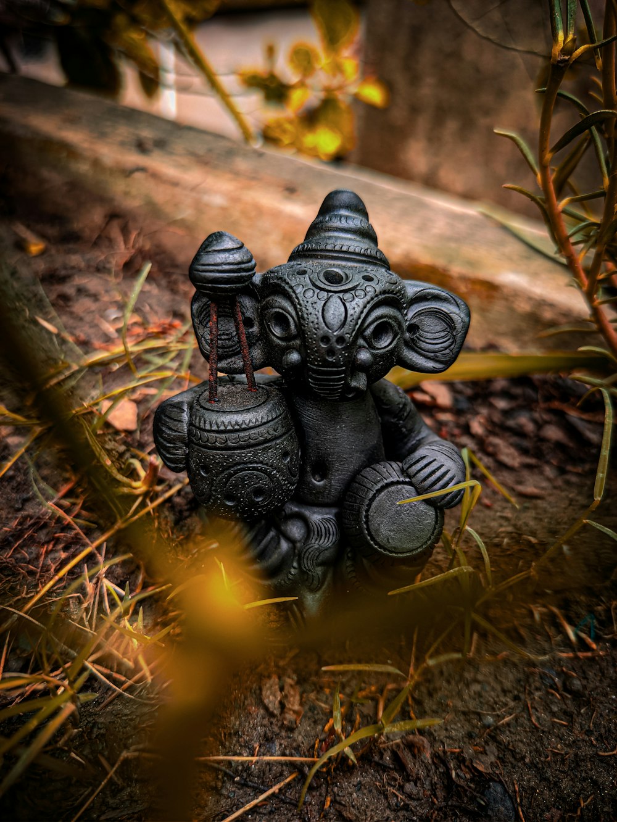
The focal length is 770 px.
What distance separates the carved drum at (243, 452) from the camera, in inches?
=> 8 inches
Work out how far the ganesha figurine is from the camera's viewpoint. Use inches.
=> 9 inches
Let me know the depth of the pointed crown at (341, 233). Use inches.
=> 8 inches
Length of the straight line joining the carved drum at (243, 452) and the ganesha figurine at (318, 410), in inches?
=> 1 inch
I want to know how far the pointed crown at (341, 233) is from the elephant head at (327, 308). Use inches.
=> 1 inch
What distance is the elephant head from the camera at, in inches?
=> 8 inches
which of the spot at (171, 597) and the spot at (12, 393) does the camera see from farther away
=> the spot at (12, 393)
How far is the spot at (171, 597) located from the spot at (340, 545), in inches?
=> 2 inches
